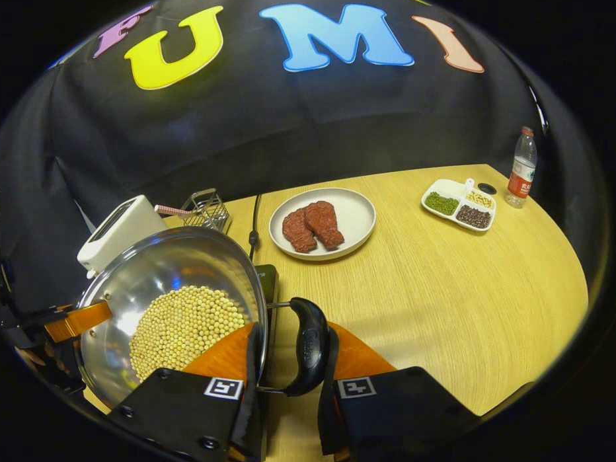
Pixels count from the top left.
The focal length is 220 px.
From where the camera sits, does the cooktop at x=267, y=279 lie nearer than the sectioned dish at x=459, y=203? Yes
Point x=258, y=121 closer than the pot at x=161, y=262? No
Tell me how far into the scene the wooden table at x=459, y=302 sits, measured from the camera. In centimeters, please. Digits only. 23.4
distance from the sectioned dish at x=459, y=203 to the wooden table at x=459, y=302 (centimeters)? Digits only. 25.4
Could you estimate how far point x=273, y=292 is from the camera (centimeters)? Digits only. 27.2
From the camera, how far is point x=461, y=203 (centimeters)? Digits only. 36.9
